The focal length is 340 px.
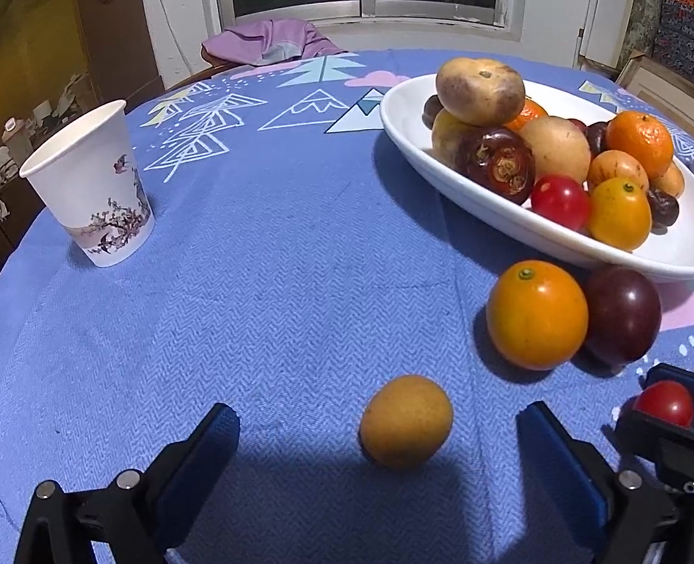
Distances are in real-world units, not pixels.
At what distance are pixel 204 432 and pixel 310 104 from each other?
300mm

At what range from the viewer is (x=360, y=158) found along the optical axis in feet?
0.715

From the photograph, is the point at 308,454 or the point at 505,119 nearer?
the point at 308,454

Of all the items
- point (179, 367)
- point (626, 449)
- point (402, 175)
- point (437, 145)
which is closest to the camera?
point (626, 449)

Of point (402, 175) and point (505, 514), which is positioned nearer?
point (505, 514)

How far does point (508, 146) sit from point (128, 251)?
21.5 centimetres

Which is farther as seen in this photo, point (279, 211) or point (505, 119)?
point (279, 211)

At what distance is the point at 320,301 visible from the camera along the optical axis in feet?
0.471

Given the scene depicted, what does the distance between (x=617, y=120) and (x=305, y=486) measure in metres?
0.248

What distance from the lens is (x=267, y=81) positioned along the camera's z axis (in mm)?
368

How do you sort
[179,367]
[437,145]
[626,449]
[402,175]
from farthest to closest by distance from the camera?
[402,175] > [437,145] > [179,367] > [626,449]

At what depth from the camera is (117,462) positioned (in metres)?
0.099

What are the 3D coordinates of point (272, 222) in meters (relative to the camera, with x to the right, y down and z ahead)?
(-0.041, -0.033, 0.182)

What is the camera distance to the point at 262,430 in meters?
0.108

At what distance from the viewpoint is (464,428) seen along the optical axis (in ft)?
0.338

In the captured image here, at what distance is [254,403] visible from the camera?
0.115 m

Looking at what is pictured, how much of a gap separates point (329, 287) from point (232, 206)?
0.093 metres

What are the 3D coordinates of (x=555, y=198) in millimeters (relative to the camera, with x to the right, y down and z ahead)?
(93, -40, 132)

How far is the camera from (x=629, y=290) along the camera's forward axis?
92 mm

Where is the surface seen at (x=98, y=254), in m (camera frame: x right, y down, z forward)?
(-0.151, -0.020, 0.168)

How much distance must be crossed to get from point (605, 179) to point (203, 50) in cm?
108.6

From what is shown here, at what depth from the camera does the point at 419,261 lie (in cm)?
15.3

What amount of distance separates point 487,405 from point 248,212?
0.159 meters
